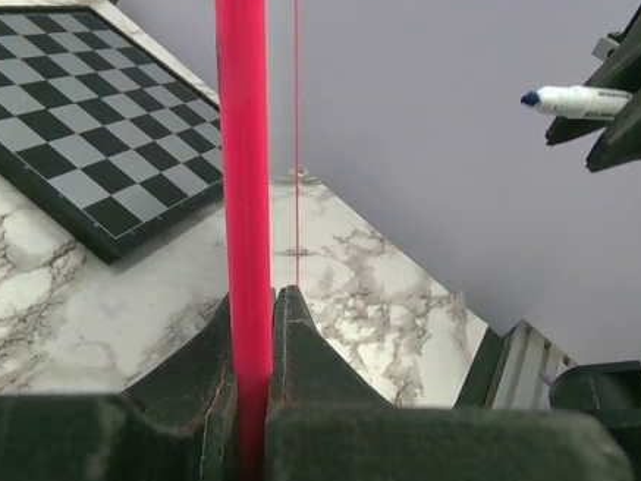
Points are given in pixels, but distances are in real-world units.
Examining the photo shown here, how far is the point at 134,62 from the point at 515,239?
0.502 meters

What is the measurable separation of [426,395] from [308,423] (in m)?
0.522

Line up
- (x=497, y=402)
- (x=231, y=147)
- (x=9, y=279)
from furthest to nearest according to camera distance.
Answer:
(x=497, y=402) → (x=9, y=279) → (x=231, y=147)

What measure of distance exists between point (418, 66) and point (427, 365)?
0.359 metres

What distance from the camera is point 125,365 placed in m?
0.369

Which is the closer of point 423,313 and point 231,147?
point 231,147

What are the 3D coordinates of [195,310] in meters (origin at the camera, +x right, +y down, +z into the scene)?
(-0.097, 0.054, 0.443)

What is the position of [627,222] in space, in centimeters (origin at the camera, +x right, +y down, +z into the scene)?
(34.4, -2.1, 66.0)

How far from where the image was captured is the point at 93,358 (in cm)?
35.9

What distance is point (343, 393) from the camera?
0.081 m

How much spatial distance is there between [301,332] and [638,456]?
0.369m

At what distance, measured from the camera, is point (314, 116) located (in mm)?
772

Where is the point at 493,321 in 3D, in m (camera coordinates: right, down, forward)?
(0.223, 0.105, 0.756)

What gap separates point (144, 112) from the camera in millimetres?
579

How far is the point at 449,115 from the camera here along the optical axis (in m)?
0.701

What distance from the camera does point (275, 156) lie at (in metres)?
0.727

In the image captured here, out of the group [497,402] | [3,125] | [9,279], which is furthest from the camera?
[497,402]

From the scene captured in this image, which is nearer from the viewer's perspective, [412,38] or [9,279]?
[9,279]

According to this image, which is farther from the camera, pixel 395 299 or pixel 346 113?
pixel 346 113

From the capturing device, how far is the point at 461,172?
28.17 inches

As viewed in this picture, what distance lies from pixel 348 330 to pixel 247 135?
476 millimetres

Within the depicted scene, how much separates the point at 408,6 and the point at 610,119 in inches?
21.07

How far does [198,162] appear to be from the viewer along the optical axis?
1.852 ft
